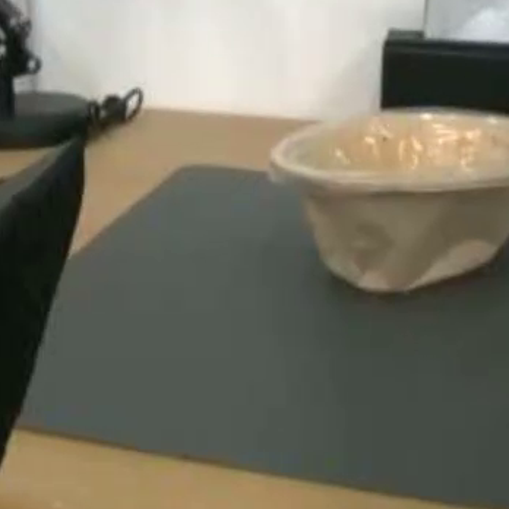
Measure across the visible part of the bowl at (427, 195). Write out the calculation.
True span: about 12.4 cm
Opposite edges: (411, 110), (443, 280)
Apparent span = sqrt((443 - 411)^2 + (280 - 110)^2) = 173 px
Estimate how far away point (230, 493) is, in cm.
30.7
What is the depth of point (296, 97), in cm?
91.8
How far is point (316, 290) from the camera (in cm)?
46.9
